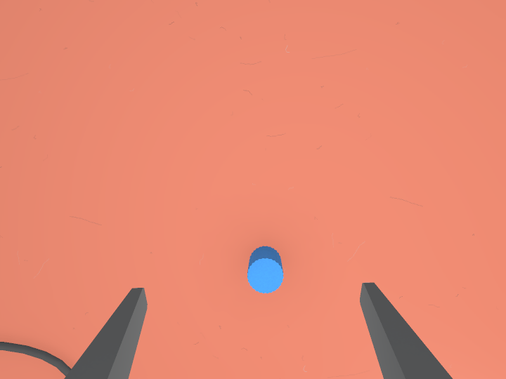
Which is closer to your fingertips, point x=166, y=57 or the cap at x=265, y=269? The cap at x=265, y=269
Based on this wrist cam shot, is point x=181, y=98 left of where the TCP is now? Yep
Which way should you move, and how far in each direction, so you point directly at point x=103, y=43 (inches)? 3.3 inches left, then 2.9 inches up
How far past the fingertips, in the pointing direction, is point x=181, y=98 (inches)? 4.2 inches
